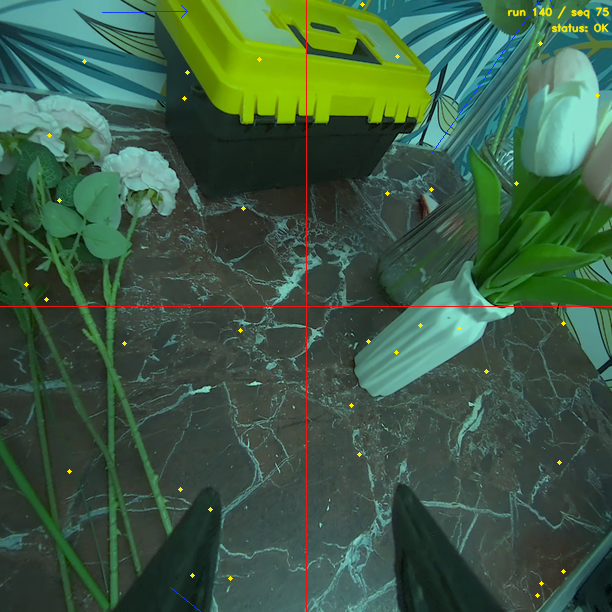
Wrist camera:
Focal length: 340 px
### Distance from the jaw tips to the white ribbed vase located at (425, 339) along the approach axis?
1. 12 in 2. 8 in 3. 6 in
2

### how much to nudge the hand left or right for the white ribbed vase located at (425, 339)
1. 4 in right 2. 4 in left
1

